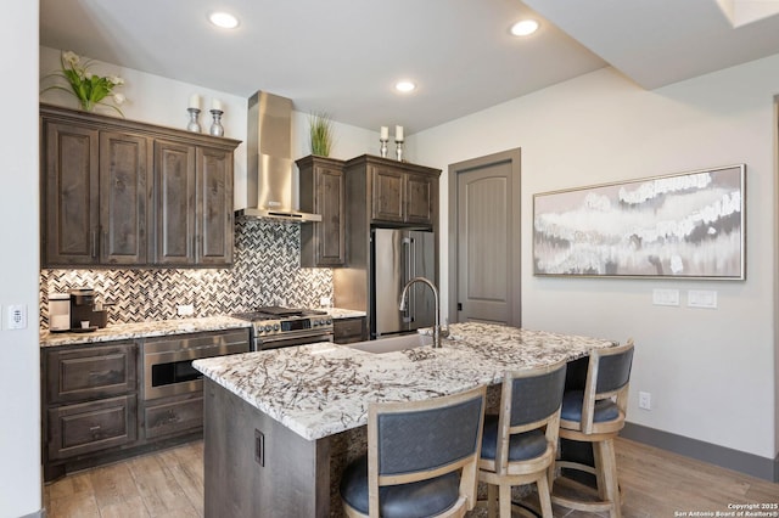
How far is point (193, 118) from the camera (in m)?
3.564
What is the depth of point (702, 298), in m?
2.969
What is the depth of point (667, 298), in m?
3.135
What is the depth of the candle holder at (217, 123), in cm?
368.2
